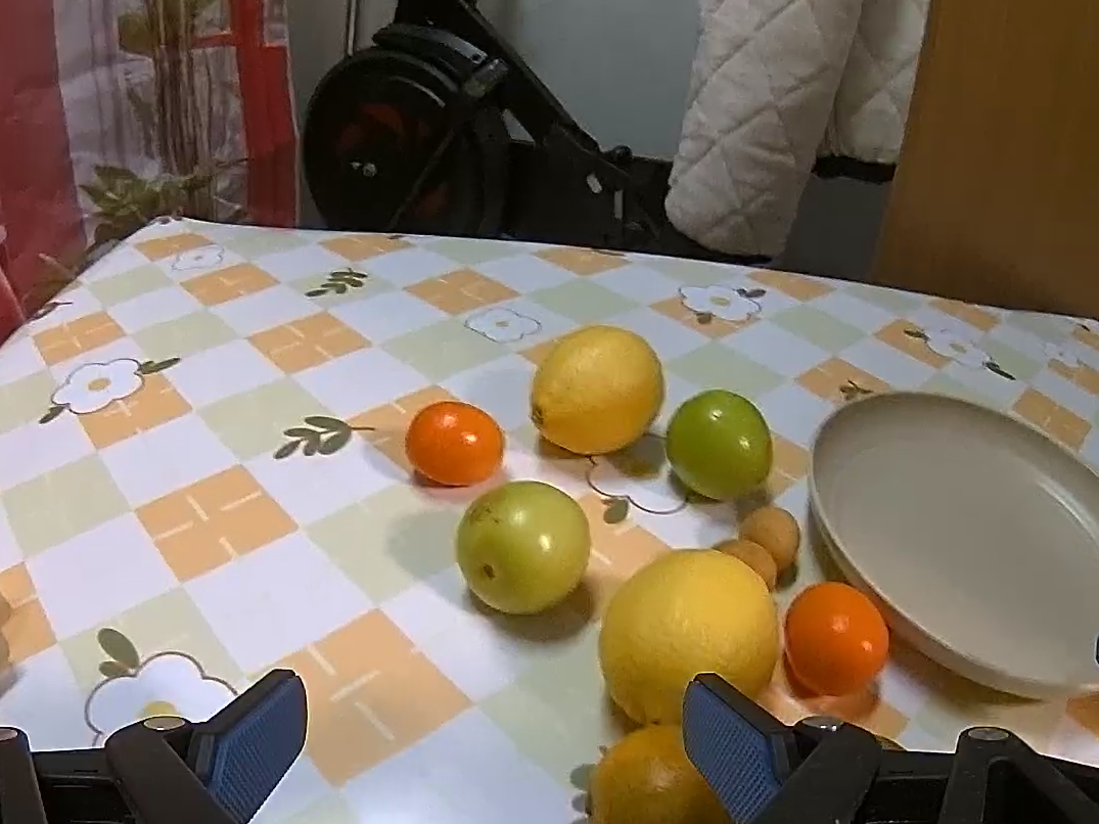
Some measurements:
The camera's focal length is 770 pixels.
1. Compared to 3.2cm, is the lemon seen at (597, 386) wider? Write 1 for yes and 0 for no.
1
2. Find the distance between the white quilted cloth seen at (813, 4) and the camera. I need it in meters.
0.652m
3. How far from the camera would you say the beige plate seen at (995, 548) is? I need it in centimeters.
30.3cm
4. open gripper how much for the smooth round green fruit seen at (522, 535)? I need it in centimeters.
4.6cm
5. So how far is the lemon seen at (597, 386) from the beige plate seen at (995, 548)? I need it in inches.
8.1in
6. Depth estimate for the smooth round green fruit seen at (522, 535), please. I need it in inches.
10.0in
